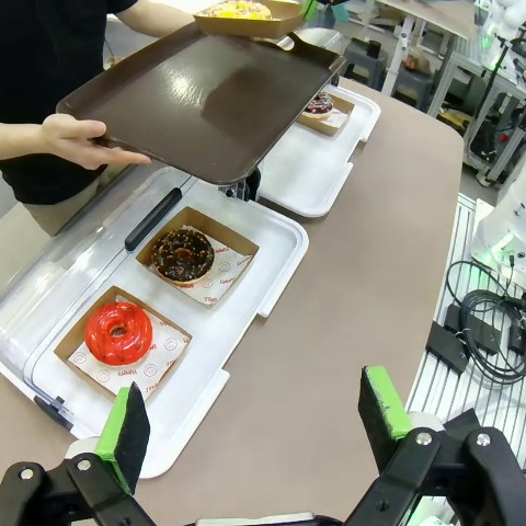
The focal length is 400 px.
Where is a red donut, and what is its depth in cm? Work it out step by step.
Location: (118, 329)
Edges: (86, 334), (151, 334)
Apparent size = 151 − 86 = 65 px
Physical size ≈ 8.9 cm
Distance from the camera = focal length × physical size / apparent size = 400 × 8.9 / 65 = 54.8 cm
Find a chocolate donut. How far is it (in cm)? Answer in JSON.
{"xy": [184, 254], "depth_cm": 59.6}
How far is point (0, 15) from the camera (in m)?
0.47
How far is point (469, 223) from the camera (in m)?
0.91
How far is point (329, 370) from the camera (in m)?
0.54
